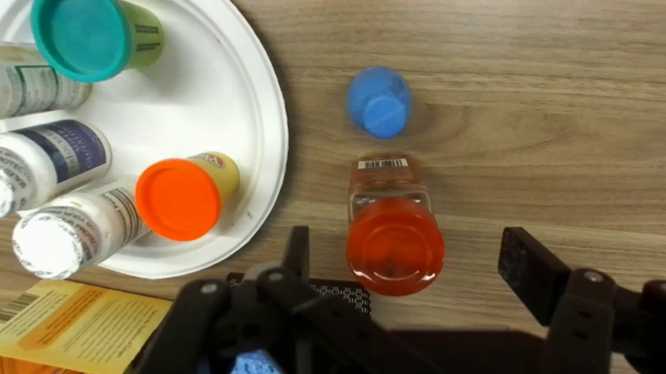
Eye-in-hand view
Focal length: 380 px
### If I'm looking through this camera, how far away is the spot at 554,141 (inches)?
9.9 inches.

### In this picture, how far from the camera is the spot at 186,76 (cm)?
25.7 centimetres.

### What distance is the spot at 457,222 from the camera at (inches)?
10.8 inches.

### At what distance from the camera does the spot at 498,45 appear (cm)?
23.6 centimetres.

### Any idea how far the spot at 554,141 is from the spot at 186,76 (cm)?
24.9 centimetres.

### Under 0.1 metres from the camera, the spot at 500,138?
No.

